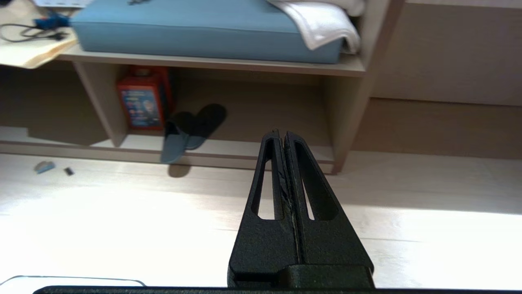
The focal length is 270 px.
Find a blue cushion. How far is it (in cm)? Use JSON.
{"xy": [222, 29], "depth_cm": 68.6}
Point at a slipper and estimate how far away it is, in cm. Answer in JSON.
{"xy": [211, 116], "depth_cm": 109.4}
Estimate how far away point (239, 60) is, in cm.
73.1
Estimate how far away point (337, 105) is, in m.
0.97
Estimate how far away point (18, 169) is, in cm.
97.2
